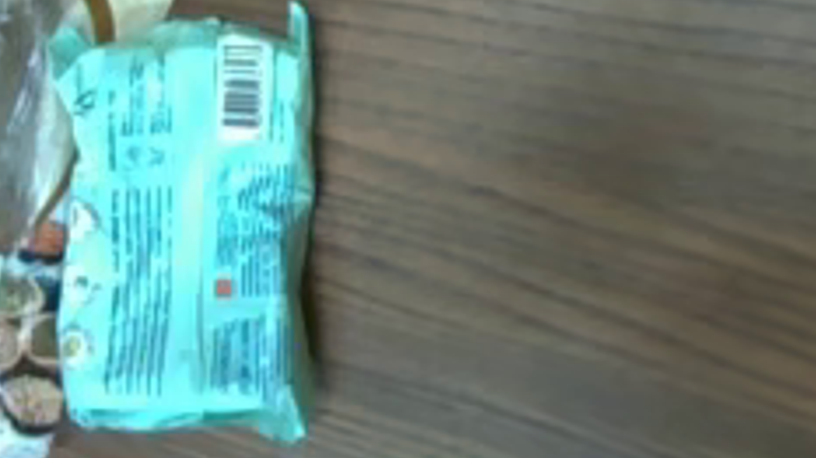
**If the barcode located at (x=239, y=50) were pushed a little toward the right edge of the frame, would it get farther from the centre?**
no

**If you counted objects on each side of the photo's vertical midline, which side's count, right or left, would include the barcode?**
left

